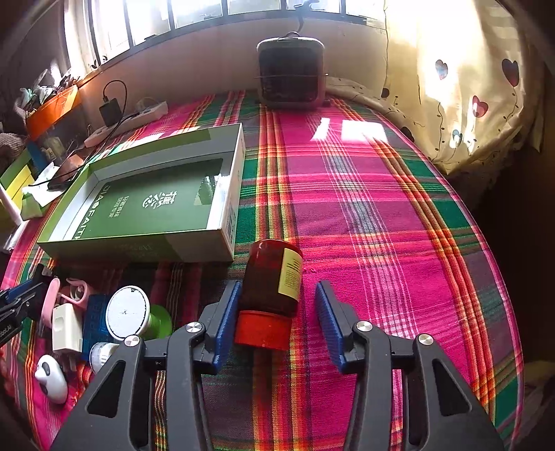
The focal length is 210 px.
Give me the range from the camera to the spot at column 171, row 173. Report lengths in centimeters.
roughly 21.7 centimeters
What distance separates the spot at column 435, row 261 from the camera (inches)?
roughly 5.2 inches
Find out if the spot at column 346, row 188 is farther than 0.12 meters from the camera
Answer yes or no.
yes
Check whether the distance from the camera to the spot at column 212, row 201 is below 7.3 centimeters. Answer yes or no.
no
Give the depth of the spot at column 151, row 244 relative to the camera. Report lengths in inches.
roughly 4.9 inches
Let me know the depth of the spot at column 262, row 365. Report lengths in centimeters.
roughly 10.1 centimeters
